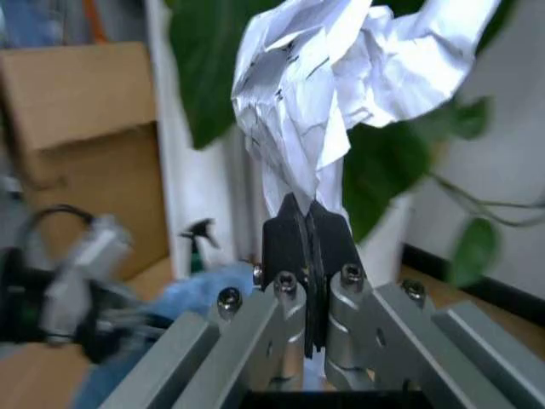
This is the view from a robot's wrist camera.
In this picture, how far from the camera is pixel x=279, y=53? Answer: about 0.138 meters
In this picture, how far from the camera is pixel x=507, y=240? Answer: about 0.765 meters
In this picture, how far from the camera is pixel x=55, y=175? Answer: about 0.719 meters
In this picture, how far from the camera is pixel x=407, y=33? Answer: about 0.141 meters
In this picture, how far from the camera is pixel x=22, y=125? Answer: about 0.617 meters
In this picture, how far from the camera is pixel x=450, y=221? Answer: about 0.853 meters
